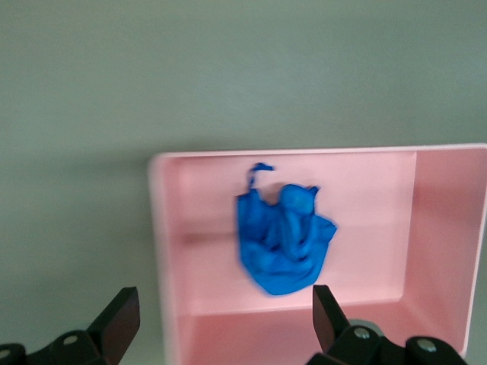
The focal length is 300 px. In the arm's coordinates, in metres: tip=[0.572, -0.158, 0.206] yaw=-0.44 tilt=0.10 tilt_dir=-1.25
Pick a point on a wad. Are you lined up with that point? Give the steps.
Wad: pixel (283, 238)
Where the gripper would land: (223, 201)
Gap right in the picture ≈ 0.068 m
Gap up in the picture ≈ -0.037 m
Picture right, in the arm's axes = (cos(yaw), sin(yaw)) = (cos(-0.44), sin(-0.44)) = (0.905, -0.426)
Picture up, in the arm's axes = (-sin(yaw), cos(yaw)) = (0.426, 0.905)
Move = gap right * picture right + gap up * picture up = 0.068 * (0.905, -0.426) + (-0.037) * (0.426, 0.905) = (0.046, -0.062) m
New position = tip + move = (0.572, -0.158) + (0.046, -0.062) = (0.618, -0.220) m
Distance to move = sqrt(0.046^2 + (-0.062)^2) = 0.077 m
Lined up (within 0.02 m)? 0.077 >= 0.02, so no
